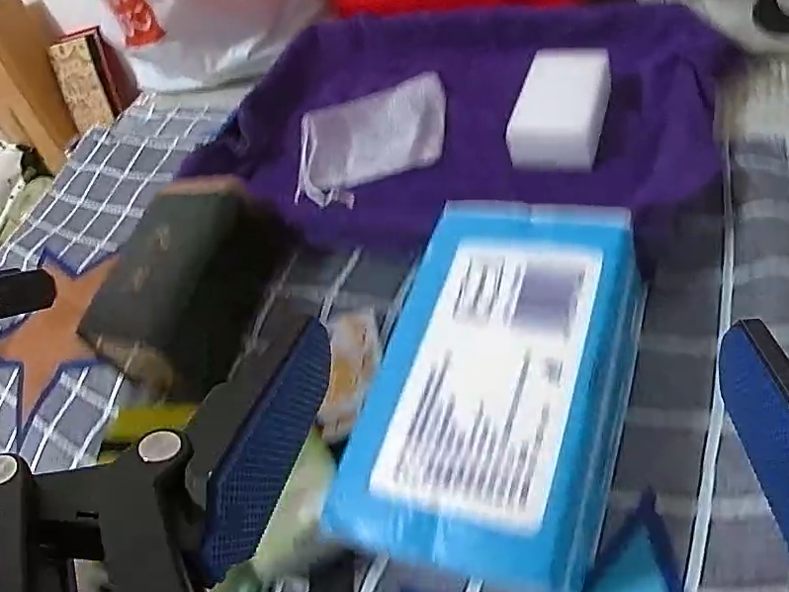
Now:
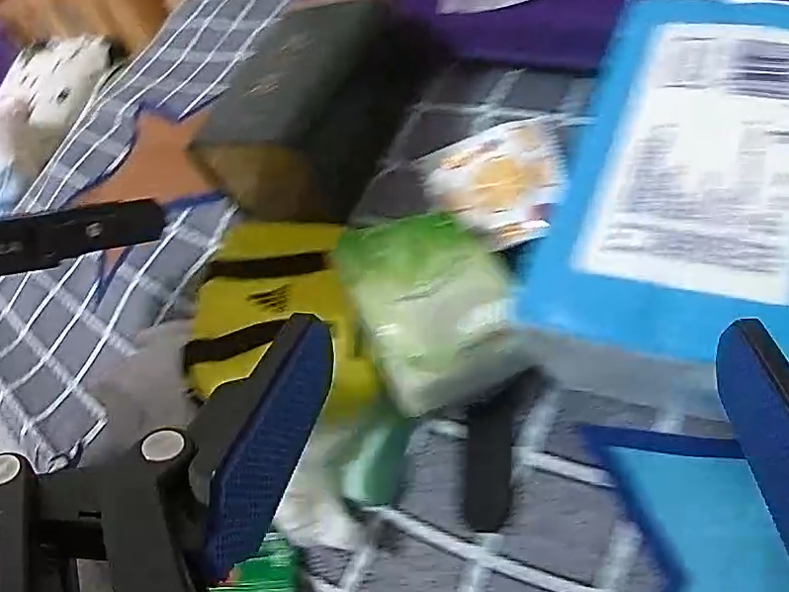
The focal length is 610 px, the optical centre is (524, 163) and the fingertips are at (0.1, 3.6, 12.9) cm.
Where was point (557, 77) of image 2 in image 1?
[397, 259]
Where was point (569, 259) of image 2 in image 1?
[361, 486]
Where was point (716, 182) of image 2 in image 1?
[489, 414]
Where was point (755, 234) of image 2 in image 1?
[519, 465]
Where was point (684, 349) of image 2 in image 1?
[454, 566]
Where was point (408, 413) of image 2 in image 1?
[262, 579]
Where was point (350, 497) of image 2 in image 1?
out of view
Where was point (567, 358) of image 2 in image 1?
[372, 551]
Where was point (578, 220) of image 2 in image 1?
[372, 448]
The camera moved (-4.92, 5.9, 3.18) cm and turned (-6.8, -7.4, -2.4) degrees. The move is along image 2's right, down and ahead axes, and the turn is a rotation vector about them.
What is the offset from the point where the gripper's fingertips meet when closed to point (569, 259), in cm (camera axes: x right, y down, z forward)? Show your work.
Same point in image 1: (361, 486)
Lens distortion: too large to triangulate
Estimated depth ≈ 18.0 cm
Right of the camera = (x - centre x) · depth / focal length = (569 - 524) · 18.0 / 610 = 1.3 cm
Down from the camera = (y - centre y) · depth / focal length = (259 - 163) · 18.0 / 610 = 2.8 cm
Offset = (right, down, depth) - fingertips = (1.3, 2.8, 18.0) - (0.1, 3.6, 12.9) = (1.2, -0.8, 5.1) cm
Between the fingers? no
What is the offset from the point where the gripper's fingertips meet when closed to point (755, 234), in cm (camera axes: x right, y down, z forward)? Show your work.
Same point in image 1: (519, 465)
Lens distortion: too large to triangulate
Estimated depth ≈ 16.7 cm
Right of the camera ≈ 6.7 cm
Down from the camera ≈ 2.0 cm
Offset = (right, down, depth) - fingertips = (6.7, 2.0, 16.7) - (0.1, 3.6, 12.9) = (6.6, -1.6, 3.8) cm
Between the fingers? no
